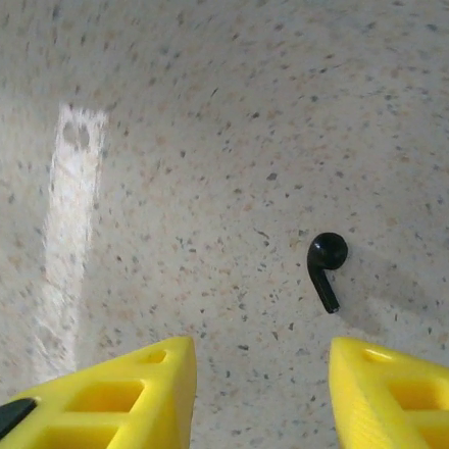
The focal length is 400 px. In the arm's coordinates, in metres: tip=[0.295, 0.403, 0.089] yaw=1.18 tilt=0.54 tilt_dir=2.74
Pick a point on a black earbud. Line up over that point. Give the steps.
Black earbud: pixel (328, 249)
Going straight down, the gripper lands at: (258, 304)
Gap right in the picture ≈ 0.027 m
Gap up in the picture ≈ 0.023 m
Picture right, in the arm's axes = (cos(yaw), sin(yaw)) = (cos(1.18), sin(1.18)) = (0.381, 0.925)
Picture up, in the arm's axes = (-sin(yaw), cos(yaw)) = (-0.925, 0.381)
Move = gap right * picture right + gap up * picture up = 0.027 * (0.381, 0.925) + 0.023 * (-0.925, 0.381) = (-0.011, 0.034) m
Target = tip + move = (0.295, 0.403) + (-0.011, 0.034) = (0.284, 0.437) m
Distance to move = sqrt((-0.011)^2 + 0.034^2) = 0.036 m
Lined up to begin with (within 0.02 m)? 0.036 >= 0.02, so no
